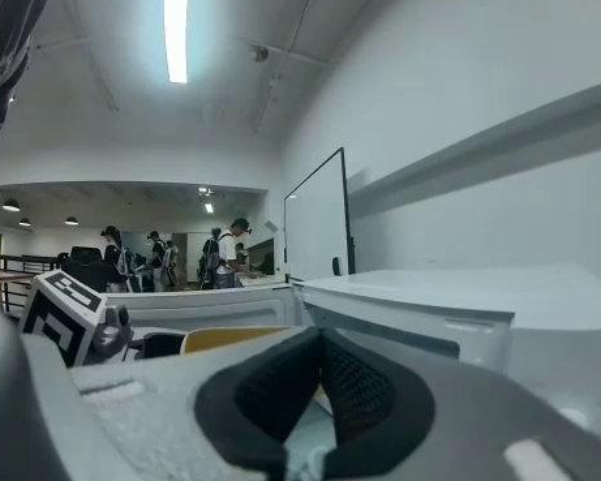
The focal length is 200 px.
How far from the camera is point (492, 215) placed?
613 millimetres

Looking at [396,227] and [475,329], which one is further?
[396,227]

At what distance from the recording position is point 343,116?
140.0 centimetres

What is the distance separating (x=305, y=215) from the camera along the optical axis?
1.67 metres

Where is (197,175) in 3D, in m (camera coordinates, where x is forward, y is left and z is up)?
(2.730, 1.562, 0.959)

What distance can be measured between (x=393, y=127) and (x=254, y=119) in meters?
2.65

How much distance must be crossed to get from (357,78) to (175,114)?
9.524ft

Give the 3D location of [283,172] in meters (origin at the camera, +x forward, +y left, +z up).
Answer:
(2.867, 0.266, 1.018)

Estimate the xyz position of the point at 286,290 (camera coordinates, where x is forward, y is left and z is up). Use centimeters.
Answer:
(37.0, 2.8, -9.4)

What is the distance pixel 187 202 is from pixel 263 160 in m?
3.42

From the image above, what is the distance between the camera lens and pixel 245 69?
187.6cm

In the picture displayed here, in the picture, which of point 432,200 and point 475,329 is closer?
point 475,329

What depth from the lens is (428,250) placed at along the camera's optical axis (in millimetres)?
941

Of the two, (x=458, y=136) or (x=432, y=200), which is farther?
(x=432, y=200)

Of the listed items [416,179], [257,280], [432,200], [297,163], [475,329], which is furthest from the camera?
[257,280]

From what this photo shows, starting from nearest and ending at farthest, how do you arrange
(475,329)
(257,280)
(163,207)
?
(475,329) < (257,280) < (163,207)

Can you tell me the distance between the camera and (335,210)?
122.4cm

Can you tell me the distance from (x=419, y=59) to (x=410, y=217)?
2.996 feet

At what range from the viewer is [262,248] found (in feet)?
14.24

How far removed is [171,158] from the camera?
8.551 ft

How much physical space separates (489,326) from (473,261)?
876mm

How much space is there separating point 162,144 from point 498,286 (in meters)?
3.71

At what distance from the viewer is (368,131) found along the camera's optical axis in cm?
114.1
